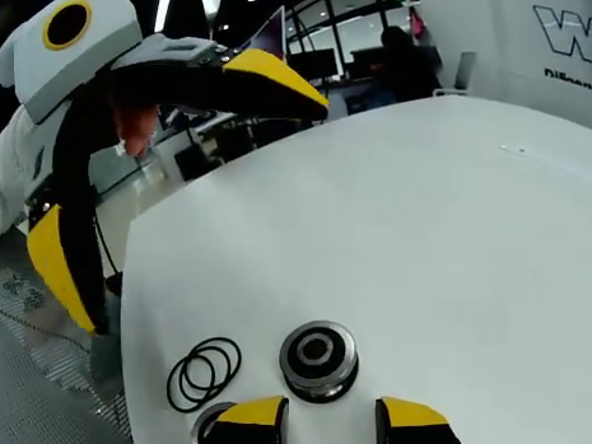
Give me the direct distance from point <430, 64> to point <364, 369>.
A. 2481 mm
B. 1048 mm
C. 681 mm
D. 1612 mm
A

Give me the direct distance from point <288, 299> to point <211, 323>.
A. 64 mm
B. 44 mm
A

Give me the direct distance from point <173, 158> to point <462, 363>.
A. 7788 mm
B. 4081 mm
B

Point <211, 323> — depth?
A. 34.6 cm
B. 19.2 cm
B

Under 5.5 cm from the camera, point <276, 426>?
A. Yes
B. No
B

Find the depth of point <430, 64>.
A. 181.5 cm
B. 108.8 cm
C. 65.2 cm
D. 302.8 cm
A

